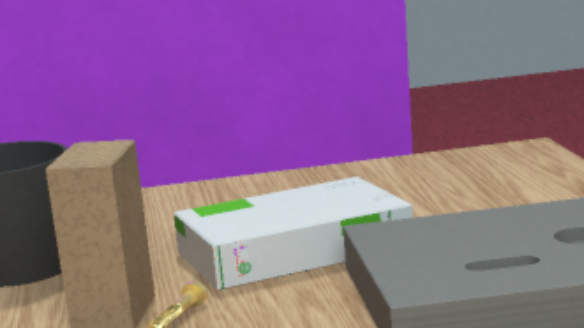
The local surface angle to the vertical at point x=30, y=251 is 7 deg.
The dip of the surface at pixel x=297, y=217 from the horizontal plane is 1 deg.
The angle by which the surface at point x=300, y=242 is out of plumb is 0 deg.
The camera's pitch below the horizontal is 15 deg.
